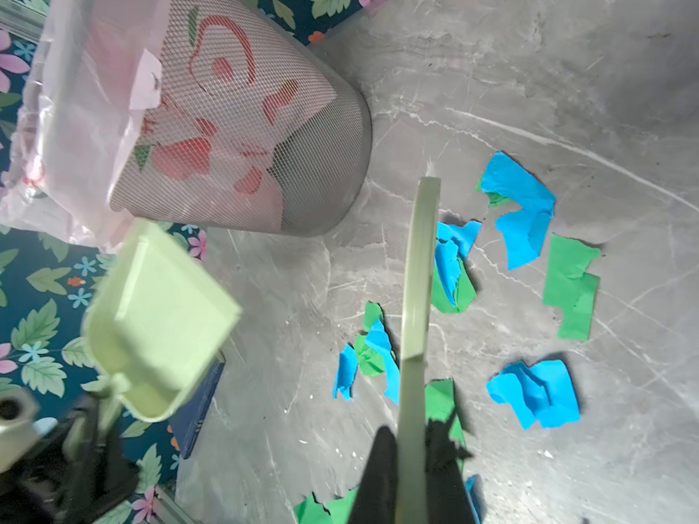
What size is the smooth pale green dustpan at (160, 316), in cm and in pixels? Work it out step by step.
Physical span ≈ 12.6 cm
Edge pixels: (115, 394), (193, 259)
Span in pixels = √((193 − 115)² + (394 − 259)²) = 156 px
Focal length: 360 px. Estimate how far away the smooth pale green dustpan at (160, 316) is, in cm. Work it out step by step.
Depth = focal length × physical span ÷ span in pixels = 360 × 12.6 ÷ 156 = 29.1 cm
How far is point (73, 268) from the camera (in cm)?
62.0
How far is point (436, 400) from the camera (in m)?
0.33
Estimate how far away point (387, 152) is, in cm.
42.5
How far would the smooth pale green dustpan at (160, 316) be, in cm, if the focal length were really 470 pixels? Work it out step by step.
Depth = focal length × physical span ÷ span in pixels = 470 × 12.6 ÷ 156 = 38.0 cm
